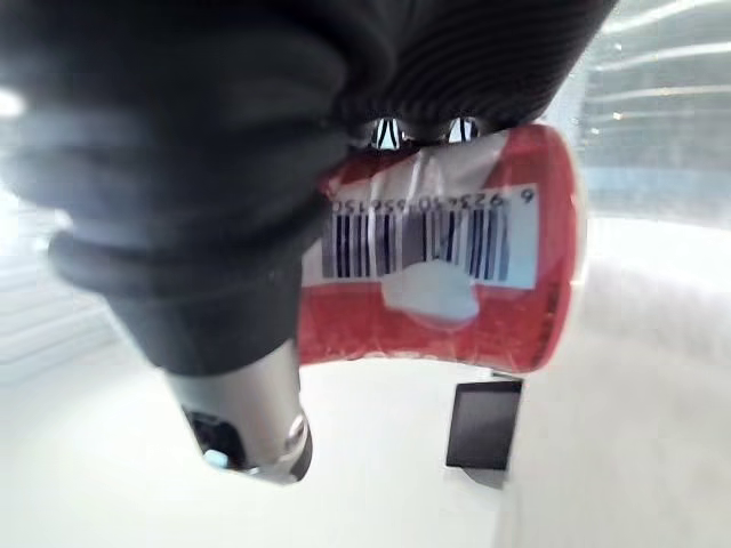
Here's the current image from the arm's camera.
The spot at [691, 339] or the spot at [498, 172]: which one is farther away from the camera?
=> the spot at [691, 339]
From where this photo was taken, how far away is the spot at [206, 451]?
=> approximately 7.9 centimeters
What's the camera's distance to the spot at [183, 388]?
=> approximately 7.1 centimeters
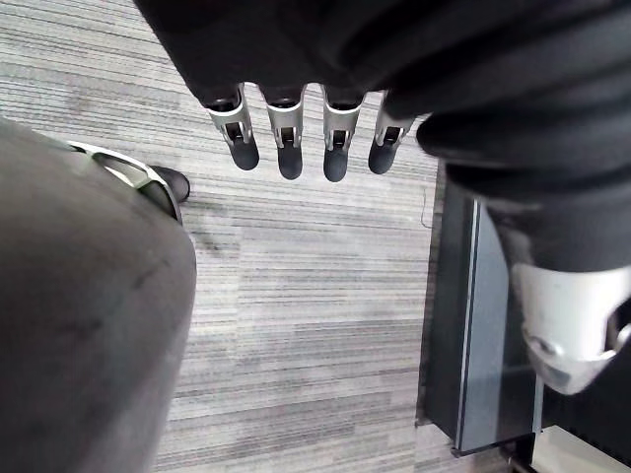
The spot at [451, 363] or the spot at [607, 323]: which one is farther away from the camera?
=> the spot at [451, 363]
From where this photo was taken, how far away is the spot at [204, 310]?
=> approximately 56.3 centimeters
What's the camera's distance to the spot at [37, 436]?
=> approximately 7.3 centimeters
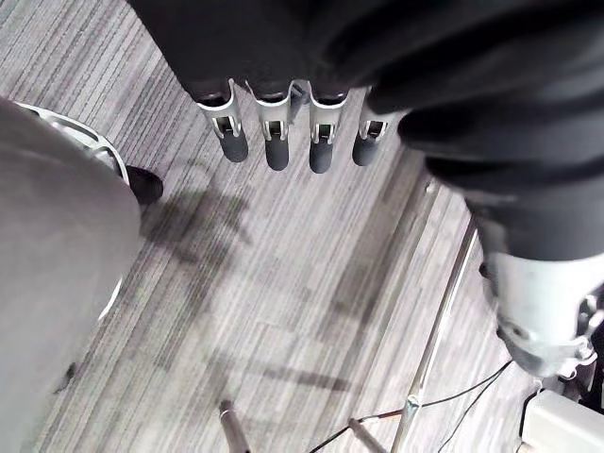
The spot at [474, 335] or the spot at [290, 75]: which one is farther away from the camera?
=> the spot at [474, 335]
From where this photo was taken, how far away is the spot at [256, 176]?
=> approximately 61.5 centimeters
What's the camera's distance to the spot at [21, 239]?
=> approximately 10.7 centimeters
